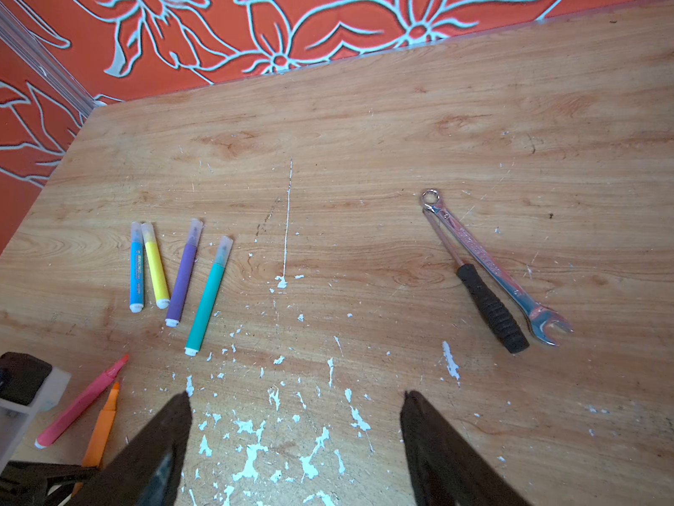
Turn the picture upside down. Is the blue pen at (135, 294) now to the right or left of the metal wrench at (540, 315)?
right
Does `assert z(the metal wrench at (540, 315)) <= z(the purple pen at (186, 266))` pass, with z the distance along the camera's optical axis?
yes
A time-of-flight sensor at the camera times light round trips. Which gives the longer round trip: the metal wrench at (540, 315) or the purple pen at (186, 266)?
the purple pen
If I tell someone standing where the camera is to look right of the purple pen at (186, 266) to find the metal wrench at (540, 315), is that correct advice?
yes
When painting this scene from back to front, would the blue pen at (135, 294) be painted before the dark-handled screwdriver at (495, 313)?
yes
